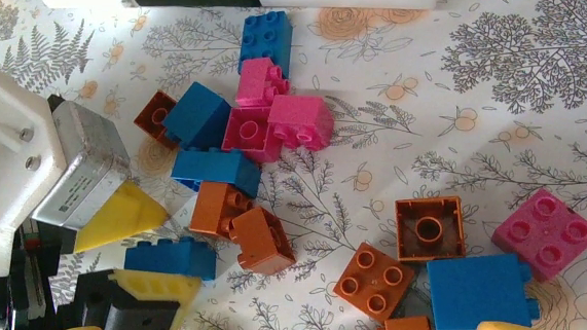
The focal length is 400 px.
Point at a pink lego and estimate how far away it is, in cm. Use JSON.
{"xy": [544, 232], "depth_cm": 18.7}
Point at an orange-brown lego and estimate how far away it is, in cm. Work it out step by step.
Position in the image: (375, 282)
Endpoints: (346, 266), (402, 299)
Span in pixels = √((402 − 346)² + (299 − 266)²) = 65 px
True span ≈ 3.2 cm
Depth = focal length × true span / span in pixels = 400 × 3.2 / 65 = 19.7 cm
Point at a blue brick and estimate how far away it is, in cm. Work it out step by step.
Position in the image: (190, 258)
Endpoints: (128, 248), (215, 261)
Span in pixels = √((215 − 128)² + (261 − 248)²) = 88 px
True span ≈ 5.5 cm
Depth = focal length × true span / span in pixels = 400 × 5.5 / 88 = 25.0 cm
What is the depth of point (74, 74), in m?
0.381
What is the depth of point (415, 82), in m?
0.255
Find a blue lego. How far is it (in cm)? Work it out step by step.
Position in the image: (475, 290)
Endpoints: (431, 297), (523, 290)
Span in pixels = √((523 − 431)² + (297 − 290)²) = 92 px
True span ≈ 3.8 cm
Depth = focal length × true span / span in pixels = 400 × 3.8 / 92 = 16.5 cm
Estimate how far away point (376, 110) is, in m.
0.258
